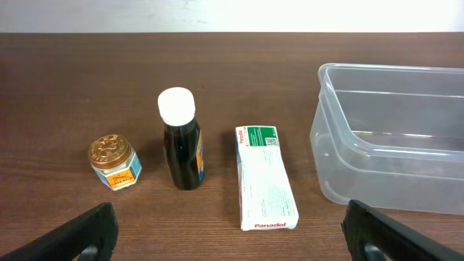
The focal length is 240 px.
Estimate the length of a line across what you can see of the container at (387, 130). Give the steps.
Real span ≈ 15.8 cm
Edge pixels: (385, 208), (391, 66)
Apparent span = √((391 − 385)² + (208 − 66)²) = 142 px
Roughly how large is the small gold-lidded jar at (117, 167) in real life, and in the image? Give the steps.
Real span ≈ 5.8 cm
Edge pixels: (104, 136), (125, 186)
Apparent span = √((125 − 104)² + (186 − 136)²) = 54 px
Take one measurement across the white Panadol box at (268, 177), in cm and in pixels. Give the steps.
Real span ≈ 4.9 cm
Edge pixels: (238, 179), (286, 176)
Apparent span = √((286 − 238)² + (179 − 176)²) = 48 px
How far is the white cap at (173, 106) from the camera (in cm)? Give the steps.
Real span ≈ 2.9 cm
Edge pixels: (159, 106), (194, 106)
Apparent span = 194 − 159 = 35 px
Depth = focal length × real span ÷ apparent span = 240 × 2.9 ÷ 35 = 19.9 cm
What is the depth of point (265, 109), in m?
0.364
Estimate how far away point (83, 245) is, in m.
0.075
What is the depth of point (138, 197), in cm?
25.4
